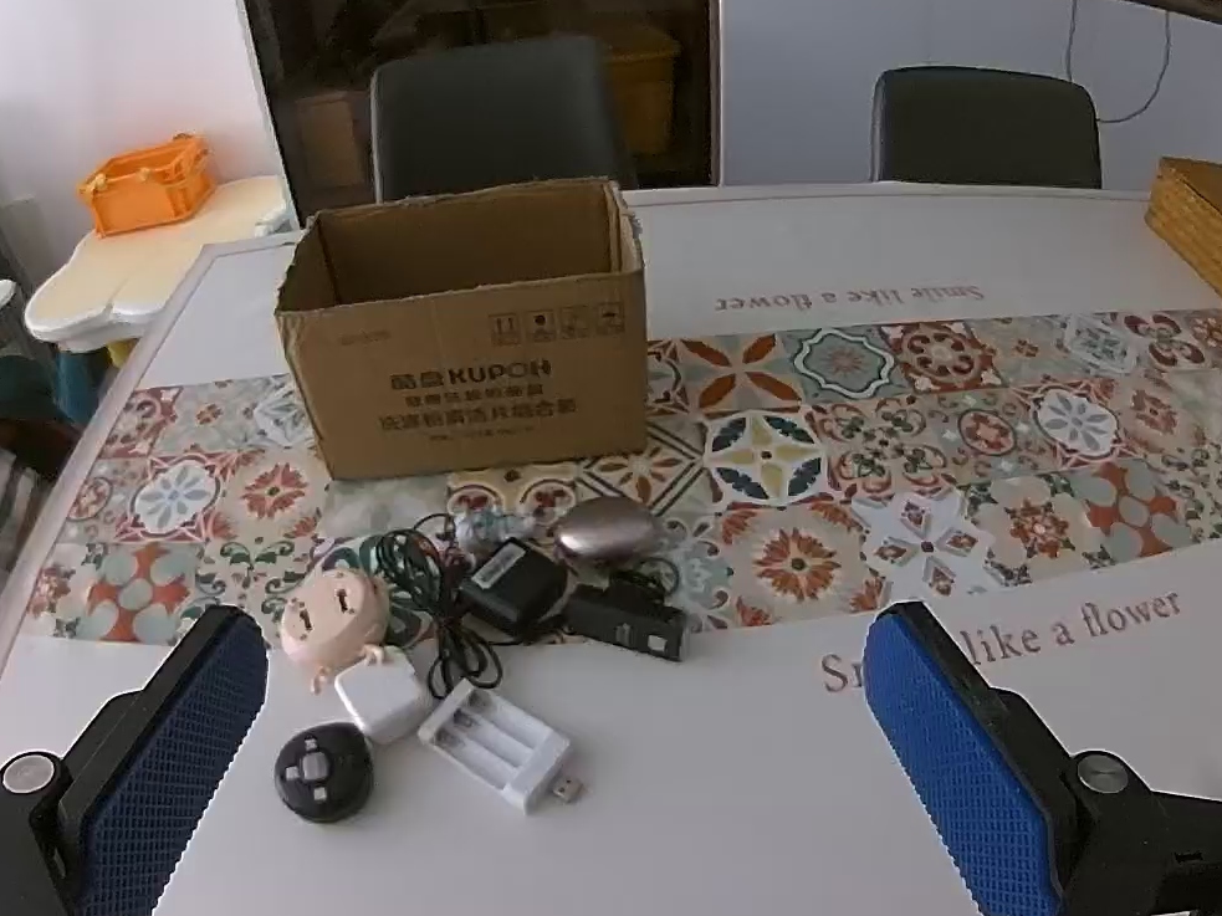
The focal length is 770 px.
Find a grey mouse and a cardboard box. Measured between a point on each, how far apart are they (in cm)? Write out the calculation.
Grey mouse: pixel (604, 532), depth ≈ 46.1 cm
Cardboard box: pixel (466, 331), depth ≈ 46.0 cm
Difference in the image plane ≈ 14.8 cm
Depth difference = 46.1 − 46.0 = 0.1 cm
Distance = √(difference in the image plane² + depth difference²) = √(14.8² + 0.1²) = 14.8 cm
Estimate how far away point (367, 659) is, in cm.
39.7
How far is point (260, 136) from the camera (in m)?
1.674
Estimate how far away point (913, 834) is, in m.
0.316
